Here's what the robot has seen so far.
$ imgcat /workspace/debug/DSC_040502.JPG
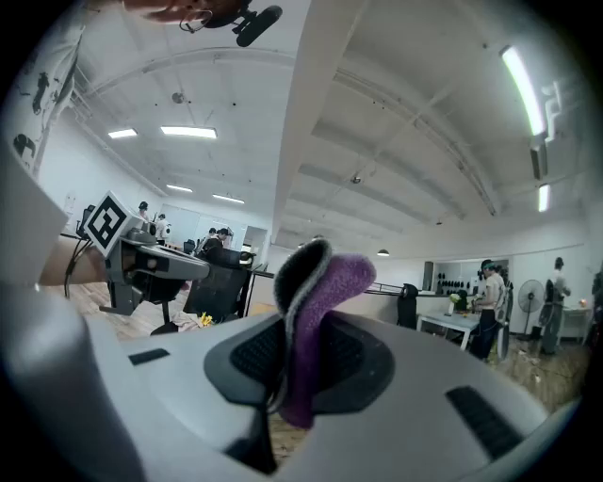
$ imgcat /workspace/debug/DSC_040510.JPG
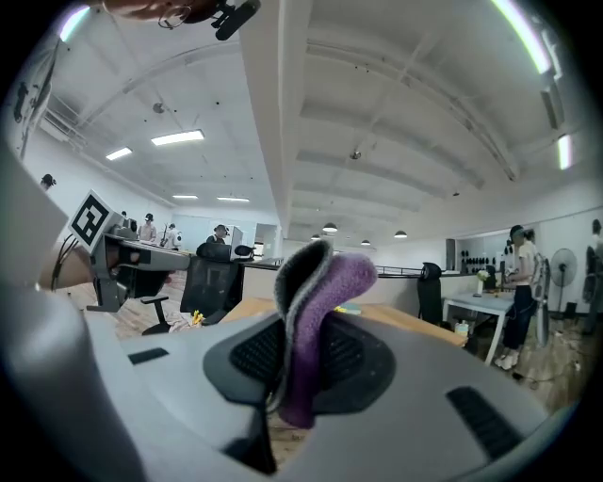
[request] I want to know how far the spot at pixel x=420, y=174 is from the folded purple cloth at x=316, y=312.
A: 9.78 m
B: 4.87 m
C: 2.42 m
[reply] B
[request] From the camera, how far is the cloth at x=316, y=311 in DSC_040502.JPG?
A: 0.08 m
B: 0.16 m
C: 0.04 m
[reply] A
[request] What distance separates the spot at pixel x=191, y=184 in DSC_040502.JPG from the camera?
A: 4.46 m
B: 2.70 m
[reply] A
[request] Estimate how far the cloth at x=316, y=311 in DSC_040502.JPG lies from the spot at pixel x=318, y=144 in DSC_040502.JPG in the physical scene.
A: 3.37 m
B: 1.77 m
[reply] A
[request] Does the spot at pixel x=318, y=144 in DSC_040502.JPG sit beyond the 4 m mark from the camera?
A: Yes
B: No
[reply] B
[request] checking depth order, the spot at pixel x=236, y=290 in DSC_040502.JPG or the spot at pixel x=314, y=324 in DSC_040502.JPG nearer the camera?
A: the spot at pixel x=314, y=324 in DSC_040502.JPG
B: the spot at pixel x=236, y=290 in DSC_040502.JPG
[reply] A
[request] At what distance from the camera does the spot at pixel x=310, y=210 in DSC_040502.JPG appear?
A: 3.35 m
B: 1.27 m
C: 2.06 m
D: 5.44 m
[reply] D
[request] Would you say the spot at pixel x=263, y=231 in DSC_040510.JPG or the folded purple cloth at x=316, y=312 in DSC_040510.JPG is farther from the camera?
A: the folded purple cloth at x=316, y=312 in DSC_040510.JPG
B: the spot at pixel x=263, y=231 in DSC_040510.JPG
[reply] B
